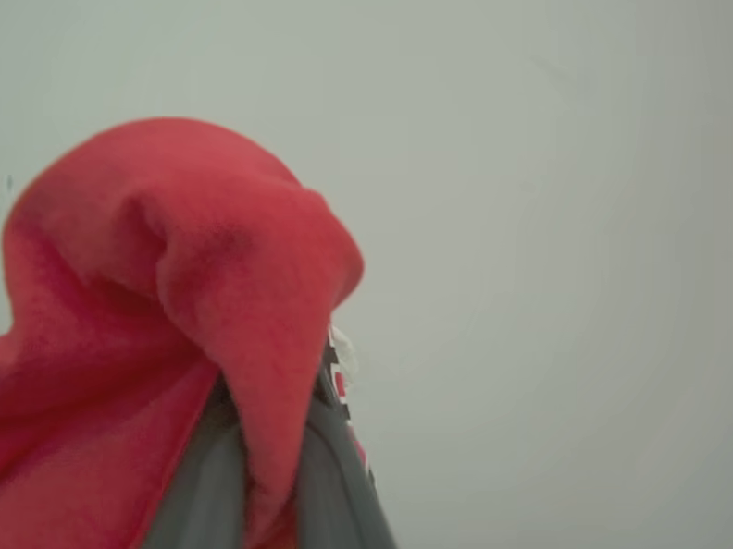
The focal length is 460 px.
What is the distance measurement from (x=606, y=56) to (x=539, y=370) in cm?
29.5

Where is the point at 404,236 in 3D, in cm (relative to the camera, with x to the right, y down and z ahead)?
(3.0, -3.2, 39.0)

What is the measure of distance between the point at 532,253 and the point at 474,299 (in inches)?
2.59

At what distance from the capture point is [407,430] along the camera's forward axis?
1.464ft

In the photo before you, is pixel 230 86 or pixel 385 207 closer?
pixel 230 86

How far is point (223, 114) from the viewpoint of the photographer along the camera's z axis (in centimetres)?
31.2

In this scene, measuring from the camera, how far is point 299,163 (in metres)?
0.343

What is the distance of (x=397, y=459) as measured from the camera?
45.2cm

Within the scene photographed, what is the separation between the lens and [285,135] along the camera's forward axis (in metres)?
0.331

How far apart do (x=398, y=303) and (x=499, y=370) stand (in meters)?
0.129

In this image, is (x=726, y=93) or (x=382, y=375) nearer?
(x=382, y=375)

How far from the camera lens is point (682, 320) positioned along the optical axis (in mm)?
517

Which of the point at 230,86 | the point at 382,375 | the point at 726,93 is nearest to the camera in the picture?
the point at 230,86

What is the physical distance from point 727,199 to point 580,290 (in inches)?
6.98

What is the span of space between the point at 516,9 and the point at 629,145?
15.5 centimetres

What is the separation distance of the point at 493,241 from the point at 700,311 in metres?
0.258

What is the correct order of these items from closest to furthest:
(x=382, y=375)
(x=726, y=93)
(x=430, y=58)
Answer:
(x=430, y=58), (x=382, y=375), (x=726, y=93)

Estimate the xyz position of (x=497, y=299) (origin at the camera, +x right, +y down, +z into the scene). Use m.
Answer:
(0.114, 0.023, 0.438)

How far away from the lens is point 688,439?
0.570 meters

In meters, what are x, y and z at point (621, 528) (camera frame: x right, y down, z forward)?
(0.292, 0.295, 0.581)

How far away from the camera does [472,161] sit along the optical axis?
391 mm

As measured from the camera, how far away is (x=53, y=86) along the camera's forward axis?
10.50 inches

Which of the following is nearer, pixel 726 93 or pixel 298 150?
pixel 298 150
